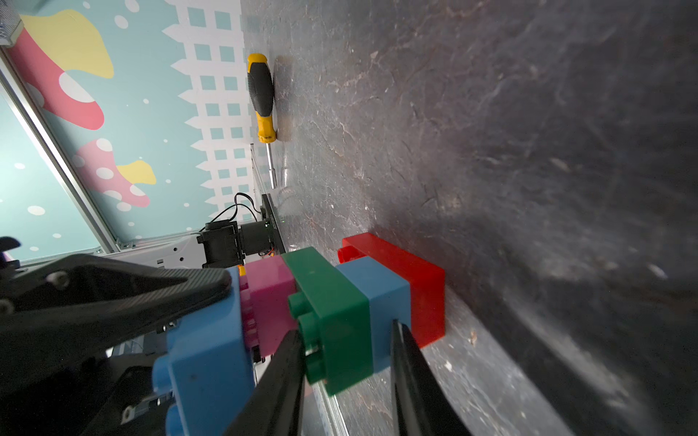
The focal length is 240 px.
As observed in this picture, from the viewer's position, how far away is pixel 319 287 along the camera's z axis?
101 millimetres

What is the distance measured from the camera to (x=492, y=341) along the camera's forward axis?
3.51 inches

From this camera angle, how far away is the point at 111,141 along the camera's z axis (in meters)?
0.581

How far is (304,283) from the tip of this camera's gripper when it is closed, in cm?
2.9

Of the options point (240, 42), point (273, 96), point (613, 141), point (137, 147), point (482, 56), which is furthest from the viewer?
point (137, 147)

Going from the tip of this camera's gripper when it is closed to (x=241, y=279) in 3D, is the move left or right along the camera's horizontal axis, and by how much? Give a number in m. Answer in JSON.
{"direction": "left", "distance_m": 0.053}

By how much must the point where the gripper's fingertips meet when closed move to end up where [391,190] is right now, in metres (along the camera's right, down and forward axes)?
(0.025, -0.061, 0.035)

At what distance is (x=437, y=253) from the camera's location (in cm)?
10.6

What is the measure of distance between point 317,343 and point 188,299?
61 millimetres

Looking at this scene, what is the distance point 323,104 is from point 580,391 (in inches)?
7.73

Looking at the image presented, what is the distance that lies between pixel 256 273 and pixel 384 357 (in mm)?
69

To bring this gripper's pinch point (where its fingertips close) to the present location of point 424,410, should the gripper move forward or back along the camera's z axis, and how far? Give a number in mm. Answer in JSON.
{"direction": "back", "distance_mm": 36}

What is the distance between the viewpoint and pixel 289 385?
7.1 centimetres

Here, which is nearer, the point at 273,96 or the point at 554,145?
the point at 554,145

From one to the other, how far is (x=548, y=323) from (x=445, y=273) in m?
0.038

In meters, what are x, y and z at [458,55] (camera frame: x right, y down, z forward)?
(0.039, -0.050, 0.084)

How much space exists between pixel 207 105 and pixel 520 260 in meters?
0.723

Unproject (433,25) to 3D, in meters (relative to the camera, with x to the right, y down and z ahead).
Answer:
(0.033, -0.064, 0.091)

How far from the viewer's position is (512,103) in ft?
0.232

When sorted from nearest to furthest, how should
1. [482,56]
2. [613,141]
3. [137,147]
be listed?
[613,141] → [482,56] → [137,147]

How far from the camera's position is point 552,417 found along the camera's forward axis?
7.4 cm

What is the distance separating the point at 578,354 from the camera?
0.066m

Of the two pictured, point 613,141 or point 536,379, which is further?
point 536,379

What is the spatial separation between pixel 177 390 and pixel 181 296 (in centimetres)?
3.7

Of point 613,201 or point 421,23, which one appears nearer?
point 613,201

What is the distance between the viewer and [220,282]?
0.111m

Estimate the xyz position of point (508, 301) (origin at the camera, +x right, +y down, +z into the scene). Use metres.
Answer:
(0.055, 0.028, 0.081)
